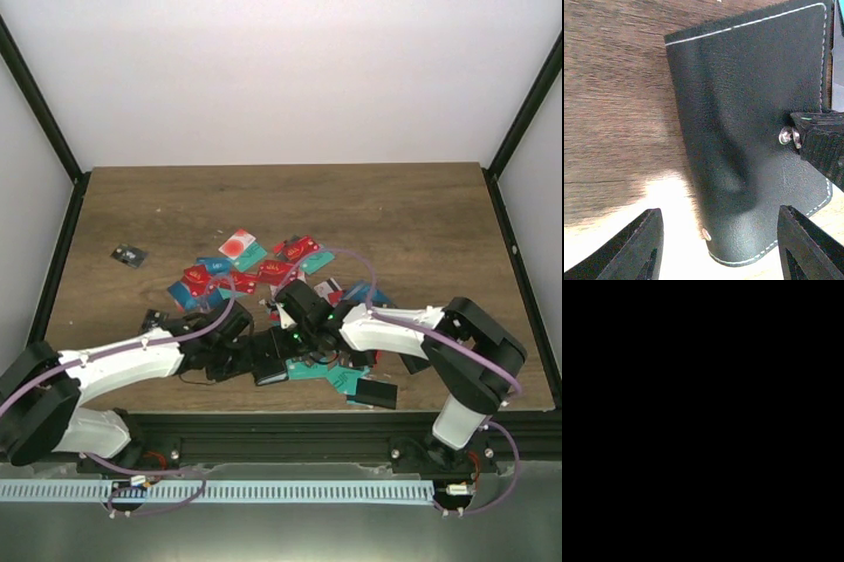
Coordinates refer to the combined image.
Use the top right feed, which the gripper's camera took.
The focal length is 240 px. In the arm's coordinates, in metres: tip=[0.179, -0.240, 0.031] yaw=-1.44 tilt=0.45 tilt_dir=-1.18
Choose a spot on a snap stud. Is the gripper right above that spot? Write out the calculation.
Snap stud: at (785, 135)
Where the gripper would land: (711, 208)
Gap right in the picture ≈ 0.035 m
Gap up in the picture ≈ 0.028 m
Picture right, in the arm's axes = (cos(yaw), sin(yaw)) = (cos(-1.44), sin(-1.44)) = (0.130, -0.991)
Picture up, in the arm's axes = (-sin(yaw), cos(yaw)) = (0.991, 0.130)
Move = gap right × picture right + gap up × picture up = 0.035 × (0.130, -0.991) + 0.028 × (0.991, 0.130) = (0.032, -0.031) m
Goal = tip + move = (0.179, -0.240) + (0.032, -0.031) = (0.211, -0.271) m
Distance to move = √(0.032² + (-0.031)²) = 0.045 m
Lined up (within 0.02 m)? 0.045 ≥ 0.02, so no
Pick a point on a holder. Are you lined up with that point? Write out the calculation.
Holder: at (741, 125)
Where the gripper would land: (711, 208)
Gap right in the picture ≈ 0.013 m
Gap up in the picture ≈ 0.036 m
Picture right, in the arm's axes = (cos(yaw), sin(yaw)) = (cos(-1.44), sin(-1.44)) = (0.130, -0.991)
Picture up, in the arm's axes = (-sin(yaw), cos(yaw)) = (0.991, 0.130)
Move = gap right × picture right + gap up × picture up = 0.013 × (0.130, -0.991) + 0.036 × (0.991, 0.130) = (0.037, -0.008) m
Goal = tip + move = (0.179, -0.240) + (0.037, -0.008) = (0.216, -0.248) m
Distance to move = √(0.037² + (-0.008)²) = 0.038 m
Lined up (within 0.02 m)? 0.038 ≥ 0.02, so no
